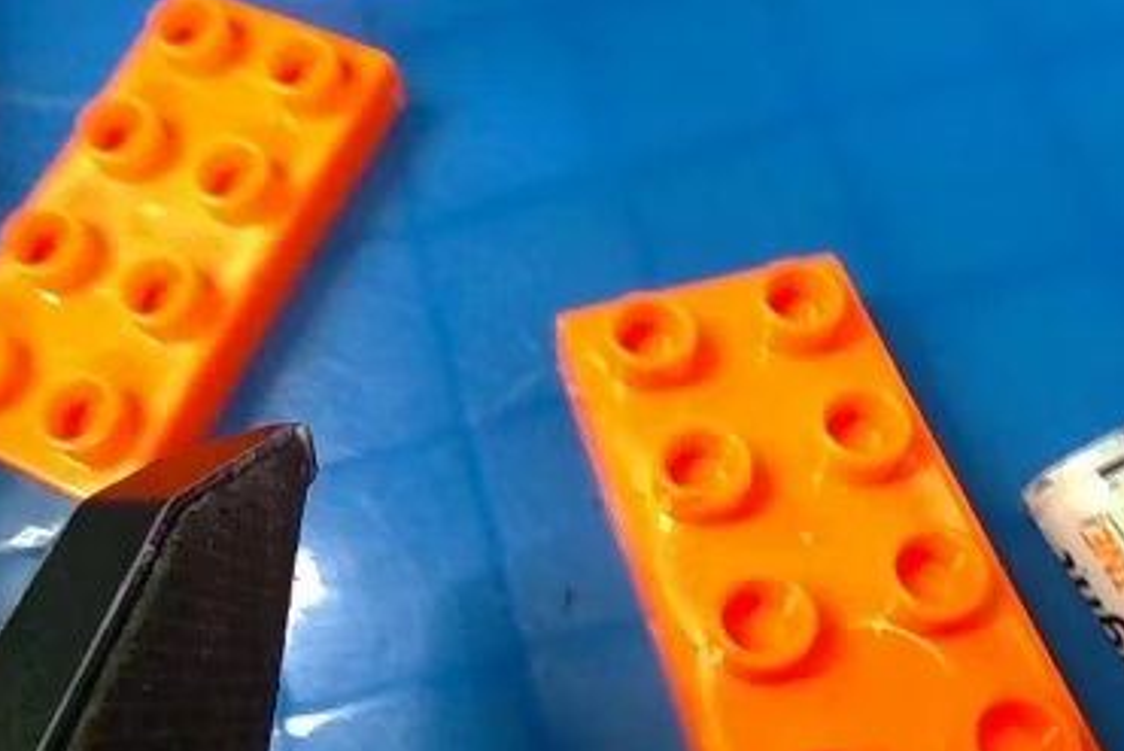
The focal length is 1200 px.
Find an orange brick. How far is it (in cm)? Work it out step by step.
Pixel: (830, 585)
Opposite edges: (657, 641), (982, 531)
Span in pixels = sqrt((982 - 657)^2 + (641 - 531)^2) = 343 px
Real span: about 3.2 cm
Depth = focal length * real span / span in pixels = 1200 * 3.2 / 343 = 11.2 cm
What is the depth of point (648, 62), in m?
0.150
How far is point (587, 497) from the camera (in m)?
0.129
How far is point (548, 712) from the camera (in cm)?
12.2
